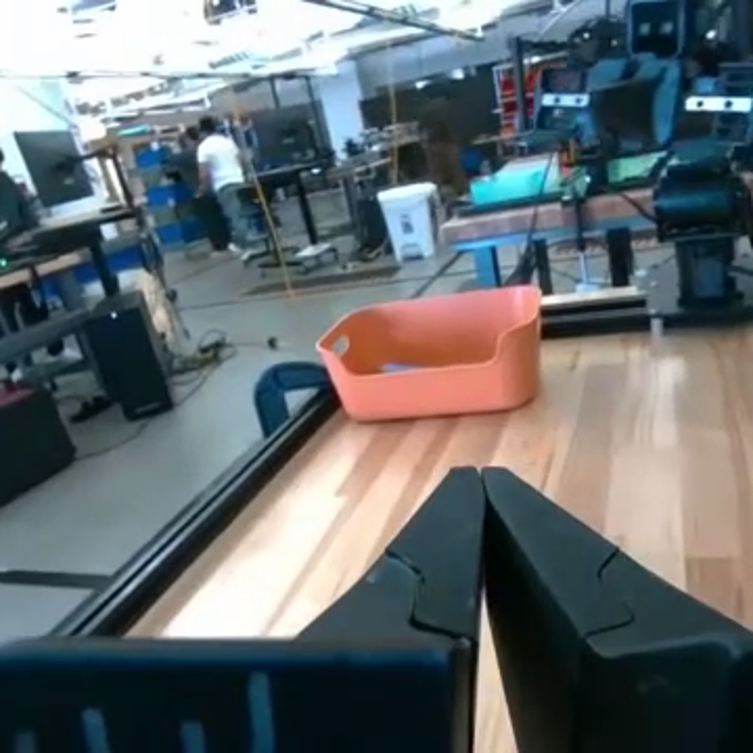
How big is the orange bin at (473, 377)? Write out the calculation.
Actual size ≈ 18.9 cm
Edges: (327, 369), (539, 344)
Apparent size = √((539 - 327)² + (369 - 344)²) = 213 px
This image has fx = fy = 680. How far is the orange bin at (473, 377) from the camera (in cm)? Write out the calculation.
Depth = focal length × actual size / apparent size = 680 × 18.9 / 213 = 60.3 cm
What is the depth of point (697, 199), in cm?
64.6
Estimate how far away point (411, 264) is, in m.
5.173
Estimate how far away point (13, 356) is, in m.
3.341
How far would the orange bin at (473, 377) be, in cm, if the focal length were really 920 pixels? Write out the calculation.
Depth = focal length × actual size / apparent size = 920 × 18.9 / 213 = 81.6 cm
